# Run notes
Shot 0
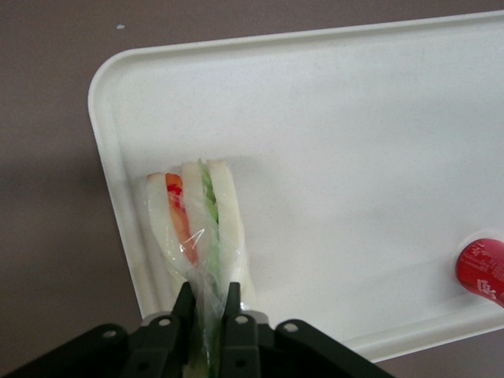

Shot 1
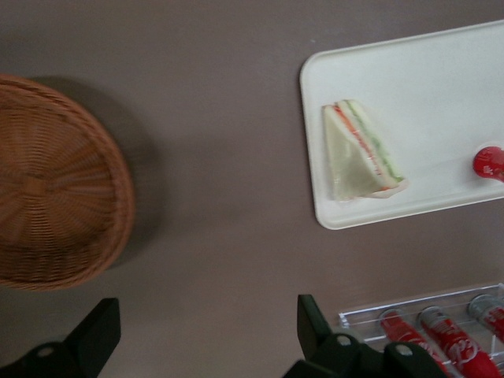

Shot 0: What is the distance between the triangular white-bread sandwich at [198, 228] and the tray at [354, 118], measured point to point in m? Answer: 0.139 metres.
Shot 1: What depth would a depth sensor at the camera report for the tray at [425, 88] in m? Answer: 0.437 metres.
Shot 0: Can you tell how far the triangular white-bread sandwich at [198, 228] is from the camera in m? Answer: 0.164 metres.
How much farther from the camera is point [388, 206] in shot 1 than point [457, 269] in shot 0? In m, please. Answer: 0.227 metres.
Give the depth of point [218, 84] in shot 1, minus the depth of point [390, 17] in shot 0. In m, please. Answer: 0.207 metres.
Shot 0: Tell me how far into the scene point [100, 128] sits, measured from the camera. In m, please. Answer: 0.195 metres.
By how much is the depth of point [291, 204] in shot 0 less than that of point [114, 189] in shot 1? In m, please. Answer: 0.205 metres.
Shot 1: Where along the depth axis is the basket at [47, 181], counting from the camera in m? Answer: 0.431 metres.
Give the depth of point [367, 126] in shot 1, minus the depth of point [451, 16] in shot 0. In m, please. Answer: 0.226 metres.
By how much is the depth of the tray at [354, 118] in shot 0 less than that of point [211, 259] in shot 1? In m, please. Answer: 0.276 metres.
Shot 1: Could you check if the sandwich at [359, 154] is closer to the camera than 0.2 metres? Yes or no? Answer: No.
